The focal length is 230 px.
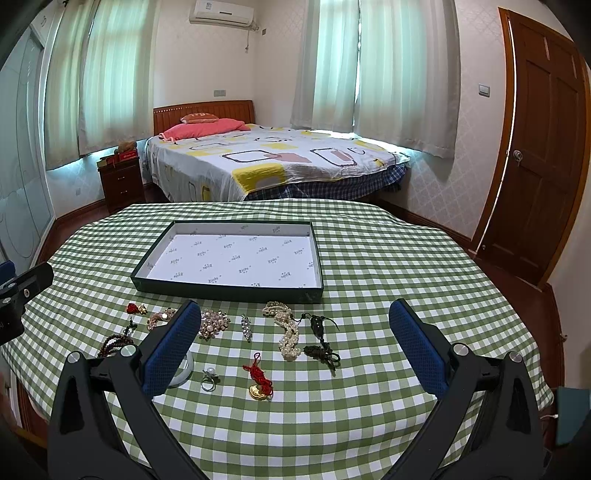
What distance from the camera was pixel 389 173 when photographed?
1.44 metres

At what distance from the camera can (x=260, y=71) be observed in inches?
93.91

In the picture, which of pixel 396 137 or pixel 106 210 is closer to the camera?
pixel 396 137

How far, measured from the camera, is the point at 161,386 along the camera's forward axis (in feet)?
0.20

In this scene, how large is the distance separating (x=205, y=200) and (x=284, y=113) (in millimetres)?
1976

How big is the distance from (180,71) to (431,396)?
3168mm

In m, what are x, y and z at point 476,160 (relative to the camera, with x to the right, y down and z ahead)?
(1.312, -0.569, 1.182)

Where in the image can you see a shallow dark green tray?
(228, 286)

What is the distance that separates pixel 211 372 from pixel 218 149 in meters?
1.17

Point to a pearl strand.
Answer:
[289,333]

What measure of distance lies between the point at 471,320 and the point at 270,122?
2.91 meters

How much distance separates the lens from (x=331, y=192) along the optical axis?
1.10 metres

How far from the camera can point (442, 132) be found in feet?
4.03

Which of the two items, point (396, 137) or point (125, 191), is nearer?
point (396, 137)

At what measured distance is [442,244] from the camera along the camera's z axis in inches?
20.65

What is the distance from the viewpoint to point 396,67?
48.70 inches

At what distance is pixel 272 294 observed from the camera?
13.13 inches

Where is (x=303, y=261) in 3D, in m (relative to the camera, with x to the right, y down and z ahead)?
(0.016, 0.041, 0.441)

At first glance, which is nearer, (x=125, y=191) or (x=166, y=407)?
(x=166, y=407)
